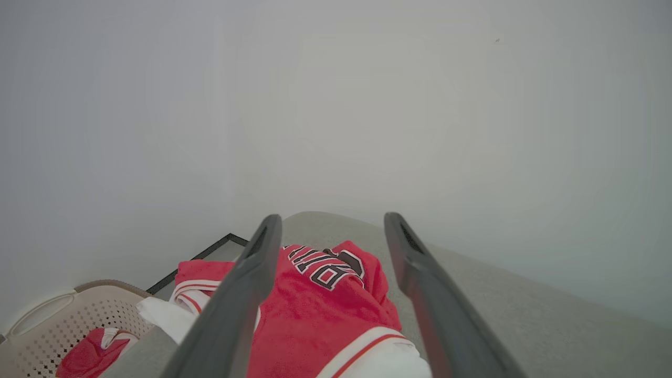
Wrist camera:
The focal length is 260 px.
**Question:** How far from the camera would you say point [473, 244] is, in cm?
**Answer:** 55.3 cm.

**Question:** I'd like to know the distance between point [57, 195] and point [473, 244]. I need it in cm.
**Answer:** 81.7 cm.

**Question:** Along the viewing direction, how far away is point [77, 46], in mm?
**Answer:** 408 mm.

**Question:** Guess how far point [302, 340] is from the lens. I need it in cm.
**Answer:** 20.9 cm.

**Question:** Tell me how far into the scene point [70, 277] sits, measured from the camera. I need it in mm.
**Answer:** 497 mm.

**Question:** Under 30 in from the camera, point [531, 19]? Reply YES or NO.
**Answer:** YES.

